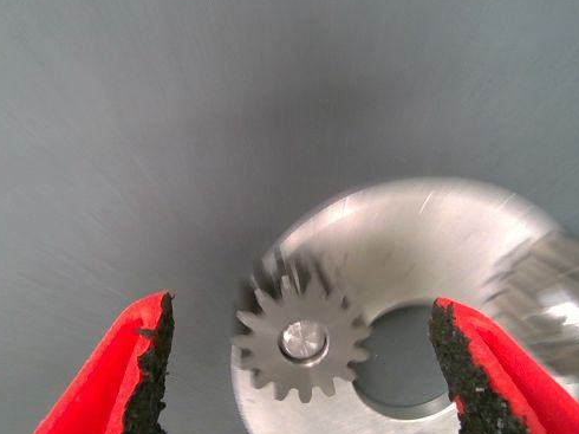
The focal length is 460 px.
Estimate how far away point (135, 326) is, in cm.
8.2
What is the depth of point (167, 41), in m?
0.16
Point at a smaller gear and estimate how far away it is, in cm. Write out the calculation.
Pixel: (306, 332)
Edges: (252, 384), (343, 294)
Apparent size = √((343 - 252)² + (384 - 294)²) = 128 px
Real size ≈ 4.4 cm
Distance from the camera = focal length × real size / apparent size = 460 × 4.4 / 128 = 15.8 cm
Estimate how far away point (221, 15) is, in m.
0.16
